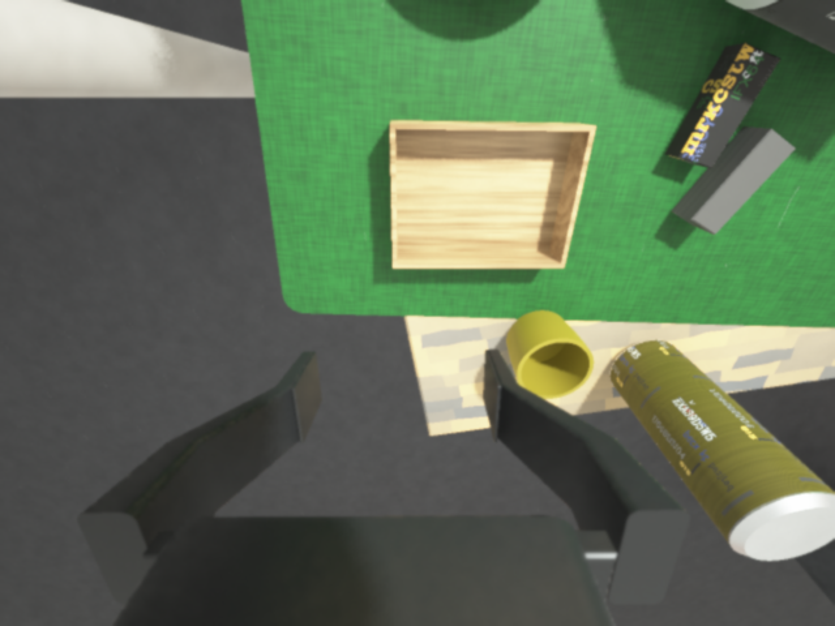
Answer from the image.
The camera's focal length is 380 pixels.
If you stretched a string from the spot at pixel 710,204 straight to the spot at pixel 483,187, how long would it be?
129 mm
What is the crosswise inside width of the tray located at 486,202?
72 mm
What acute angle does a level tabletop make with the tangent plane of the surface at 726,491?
90°
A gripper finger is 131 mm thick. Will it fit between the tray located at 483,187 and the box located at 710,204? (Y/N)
N
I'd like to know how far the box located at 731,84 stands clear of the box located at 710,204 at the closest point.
8 mm
